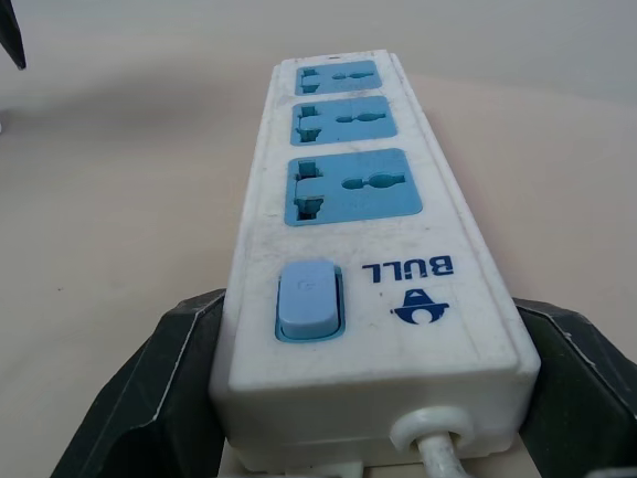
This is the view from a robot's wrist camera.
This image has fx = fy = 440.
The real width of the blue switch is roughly 0.011 m.
